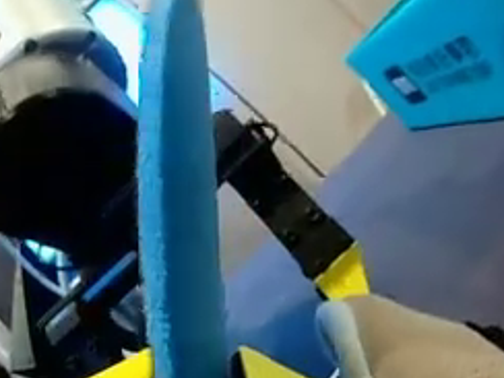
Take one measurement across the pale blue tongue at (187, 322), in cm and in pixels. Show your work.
Actual size ≈ 1.6 cm
Endpoints: (149, 326), (223, 319)
Size in pixels = √((223 − 149)² + (326 − 319)²) = 74 px
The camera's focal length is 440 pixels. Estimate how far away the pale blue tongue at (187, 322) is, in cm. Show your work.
Distance from the camera = focal length × actual size ÷ size in pixels = 440 × 1.6 ÷ 74 = 9.5 cm
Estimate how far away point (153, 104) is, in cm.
9.4
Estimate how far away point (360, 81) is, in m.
1.860
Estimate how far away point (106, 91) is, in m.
0.153
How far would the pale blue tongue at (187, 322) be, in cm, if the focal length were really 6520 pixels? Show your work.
Distance from the camera = focal length × actual size ÷ size in pixels = 6520 × 1.6 ÷ 74 = 141.0 cm
